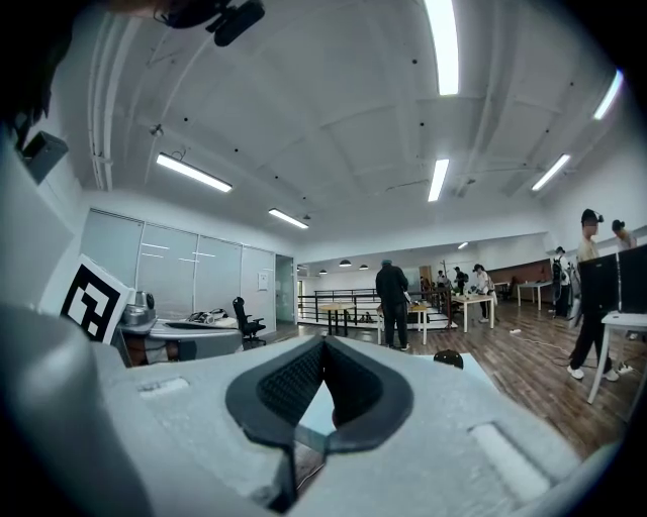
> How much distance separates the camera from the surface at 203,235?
Roughly 2.59 m.
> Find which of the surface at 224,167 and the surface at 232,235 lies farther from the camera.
The surface at 232,235 is the more distant one.
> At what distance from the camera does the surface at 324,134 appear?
2.12 m.
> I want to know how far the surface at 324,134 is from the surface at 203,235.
My estimate is 2.97 m.
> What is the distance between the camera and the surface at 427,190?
Looks like 3.31 m.
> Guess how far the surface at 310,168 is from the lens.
Approximately 2.87 m.
